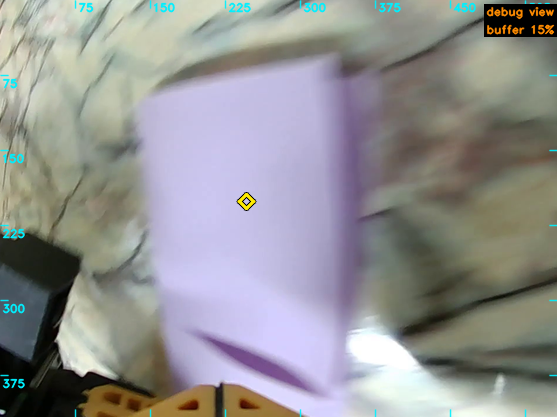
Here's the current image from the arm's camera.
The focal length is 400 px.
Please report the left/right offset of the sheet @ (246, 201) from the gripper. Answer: Just about 6 mm right.
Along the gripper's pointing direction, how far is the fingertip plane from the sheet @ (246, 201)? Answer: About 60 mm along the axis.
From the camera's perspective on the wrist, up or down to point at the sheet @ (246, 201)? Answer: It has to go up to point at the sheet @ (246, 201).
